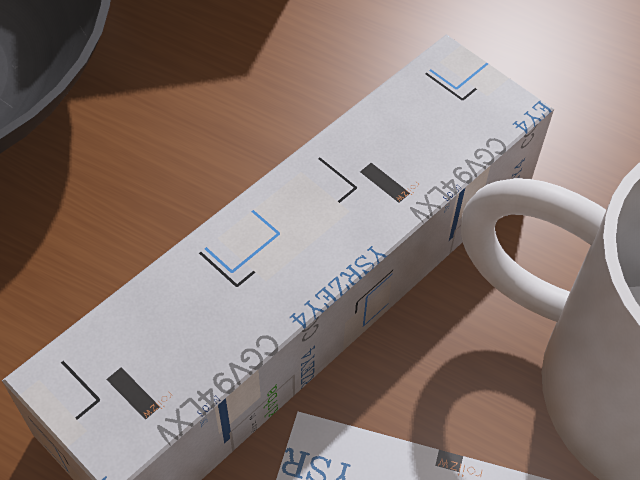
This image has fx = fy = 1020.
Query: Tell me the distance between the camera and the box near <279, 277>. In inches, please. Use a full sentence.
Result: Along the camera's viewing axis, the box near <279, 277> is 11.4 inches out.
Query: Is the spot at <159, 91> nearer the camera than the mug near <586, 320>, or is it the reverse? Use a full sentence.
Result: Between the spot at <159, 91> and the mug near <586, 320>, the lens is nearest to the mug near <586, 320>.
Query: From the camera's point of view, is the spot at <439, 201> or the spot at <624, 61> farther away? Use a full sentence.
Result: Of the spot at <624, 61> and the spot at <439, 201>, the one with the larger depth is the spot at <624, 61>.
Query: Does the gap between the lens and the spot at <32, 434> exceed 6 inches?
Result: yes
